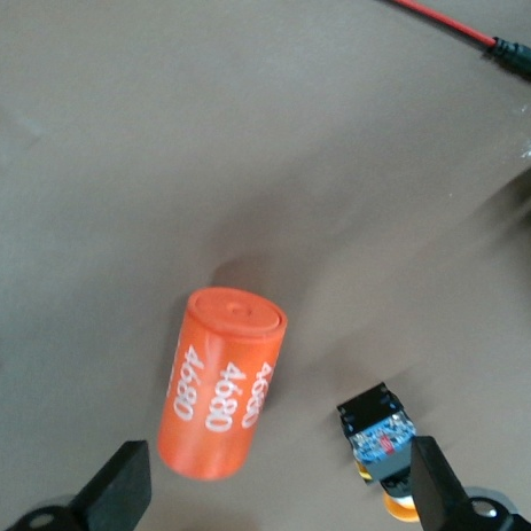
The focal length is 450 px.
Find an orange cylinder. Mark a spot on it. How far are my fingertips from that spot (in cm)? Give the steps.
Where the fingertips would meet: at (283, 448), depth ≈ 16.4 cm
Orange cylinder: at (232, 333), depth ≈ 18.7 cm
Ahead = object depth - fingertip depth = 18.7 - 16.4 = 2.3 cm
Right of the fingertips ≈ -2.3 cm
Down from the fingertips ≈ -4.0 cm
Straight-line distance = √(ahead² + right² + down²) = √(2.3² + (-2.3)² + (-4.0)²) = 5.2 cm
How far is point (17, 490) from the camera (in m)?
0.24
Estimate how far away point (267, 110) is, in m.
0.20
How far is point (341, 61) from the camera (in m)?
0.19
